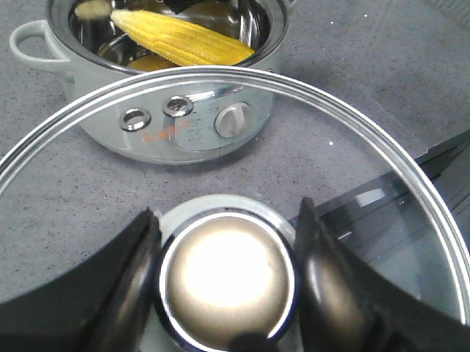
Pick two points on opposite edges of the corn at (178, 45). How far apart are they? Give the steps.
Physical size ≈ 4.9 cm
Opposite edges: (173, 62), (186, 21)
Size in the image = sqrt((186 - 173)^2 + (62 - 21)^2) = 43 px
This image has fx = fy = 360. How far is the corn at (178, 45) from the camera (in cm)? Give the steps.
Distance from the camera = focal length * physical size / size in the image = 360 * 4.9 / 43 = 41.0 cm
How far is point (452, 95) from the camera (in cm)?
53.5
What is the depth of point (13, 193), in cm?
36.8
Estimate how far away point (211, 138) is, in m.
0.353
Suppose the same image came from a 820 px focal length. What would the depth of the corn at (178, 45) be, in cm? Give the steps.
Distance from the camera = focal length * physical size / size in the image = 820 * 4.9 / 43 = 93.4 cm
